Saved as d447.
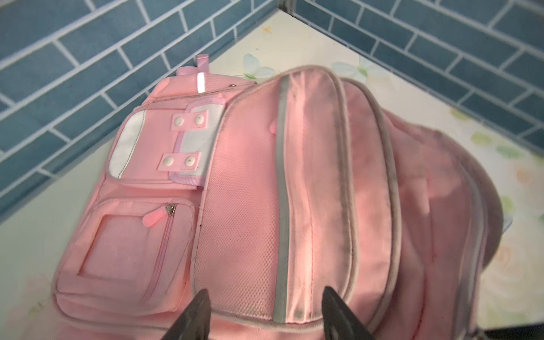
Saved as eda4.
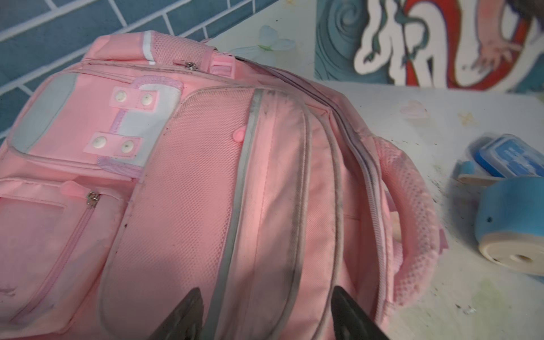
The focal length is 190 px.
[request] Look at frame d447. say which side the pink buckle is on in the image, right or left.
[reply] left
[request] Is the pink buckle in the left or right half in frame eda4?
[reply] left
